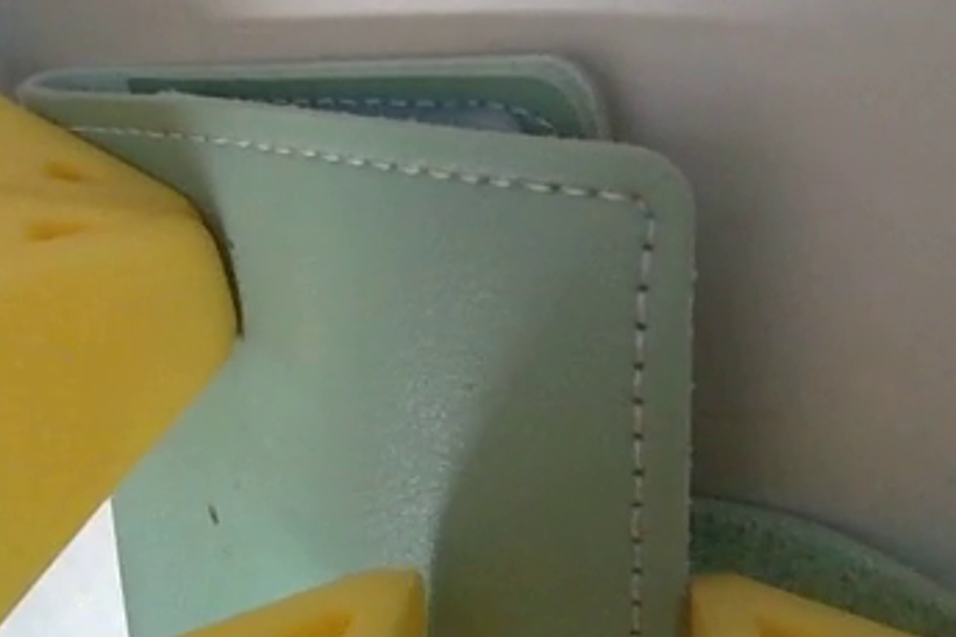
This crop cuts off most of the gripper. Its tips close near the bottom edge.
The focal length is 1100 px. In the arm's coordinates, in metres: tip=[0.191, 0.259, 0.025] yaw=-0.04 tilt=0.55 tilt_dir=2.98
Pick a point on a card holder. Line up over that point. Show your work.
Card holder: at (487, 343)
Spot straight below the gripper: (552, 621)
Gap right in the image ≈ -0.008 m
Gap up in the image ≈ 0.024 m
Image right, in the arm's axes = (cos(yaw), sin(yaw)) = (cos(-0.04), sin(-0.04)) = (0.999, -0.040)
Image up, in the arm's axes = (-sin(yaw), cos(yaw)) = (0.040, 0.999)
Move = gap right × image right + gap up × image up = -0.008 × (0.999, -0.040) + 0.024 × (0.040, 0.999) = (-0.007, 0.024) m
New position = tip + move = (0.191, 0.259) + (-0.007, 0.024) = (0.184, 0.283) m
Length of the move = √((-0.007)² + 0.024²) = 0.025 m
Lined up to begin with (within 0.02 m)? 0.025 ≥ 0.02, so no
